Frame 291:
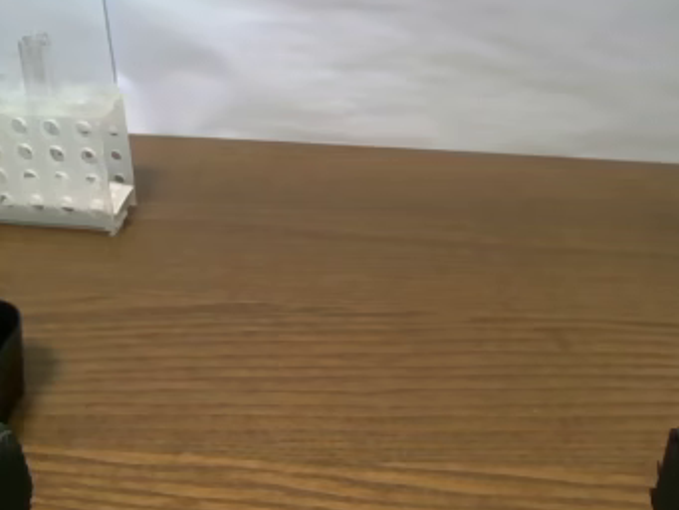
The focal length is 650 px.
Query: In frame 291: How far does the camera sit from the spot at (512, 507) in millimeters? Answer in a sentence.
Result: The camera's distance to the spot at (512, 507) comes out to 294mm.
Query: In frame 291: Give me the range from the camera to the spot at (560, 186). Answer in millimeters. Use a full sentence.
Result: As far as I can tell, the spot at (560, 186) is 584mm from the camera.
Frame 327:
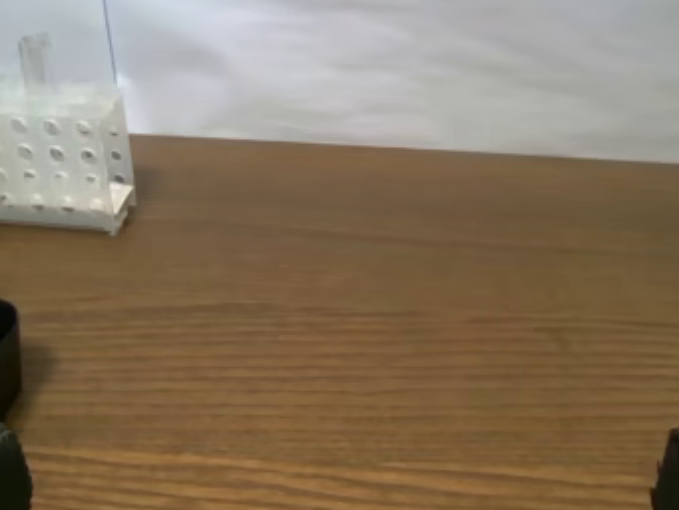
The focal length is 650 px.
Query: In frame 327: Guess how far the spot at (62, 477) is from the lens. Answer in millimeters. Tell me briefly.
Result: The depth at the spot at (62, 477) is 294mm.
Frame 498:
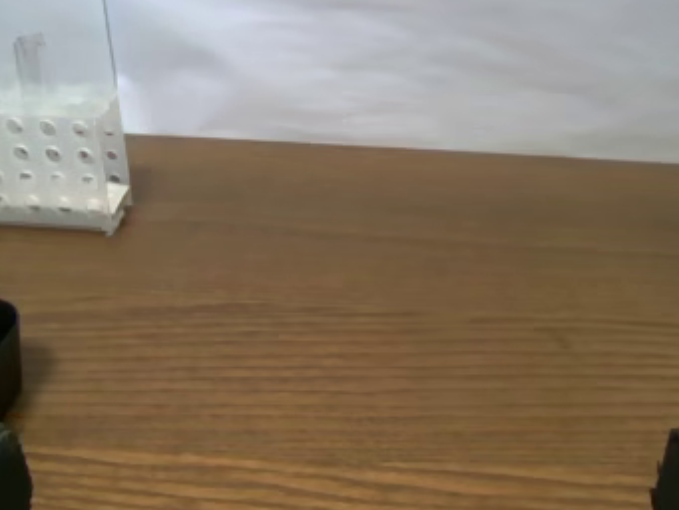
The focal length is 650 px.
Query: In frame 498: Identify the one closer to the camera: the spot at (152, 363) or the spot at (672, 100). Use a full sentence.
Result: Measured from the camera, the closer of the spot at (152, 363) and the spot at (672, 100) is the spot at (152, 363).
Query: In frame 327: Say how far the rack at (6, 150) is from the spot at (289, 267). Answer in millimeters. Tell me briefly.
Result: The rack at (6, 150) and the spot at (289, 267) are 210mm apart.
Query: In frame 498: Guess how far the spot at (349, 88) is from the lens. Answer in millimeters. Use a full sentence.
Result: The estimated depth of the spot at (349, 88) from the camera is 607mm.
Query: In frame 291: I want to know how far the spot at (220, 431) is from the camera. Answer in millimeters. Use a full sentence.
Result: In camera coordinates, the spot at (220, 431) has a depth of 322mm.
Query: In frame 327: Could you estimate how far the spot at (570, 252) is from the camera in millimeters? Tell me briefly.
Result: The spot at (570, 252) appears at a camera distance of 487mm.
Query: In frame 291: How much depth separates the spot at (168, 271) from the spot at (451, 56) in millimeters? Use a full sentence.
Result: With the spot at (168, 271) set to zero depth, the spot at (451, 56) sits at 152mm.
